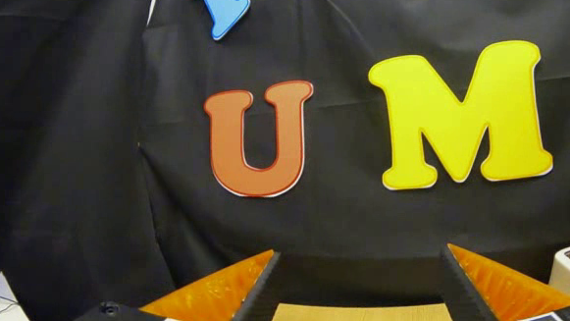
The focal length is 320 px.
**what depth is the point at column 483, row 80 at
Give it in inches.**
16.8 in

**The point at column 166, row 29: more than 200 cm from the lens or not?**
No

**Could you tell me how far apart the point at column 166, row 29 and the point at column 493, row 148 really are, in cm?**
103.6 cm

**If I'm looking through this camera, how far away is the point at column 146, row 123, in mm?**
928 mm

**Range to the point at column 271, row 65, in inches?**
28.5 in

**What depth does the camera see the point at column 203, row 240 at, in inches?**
34.0 in

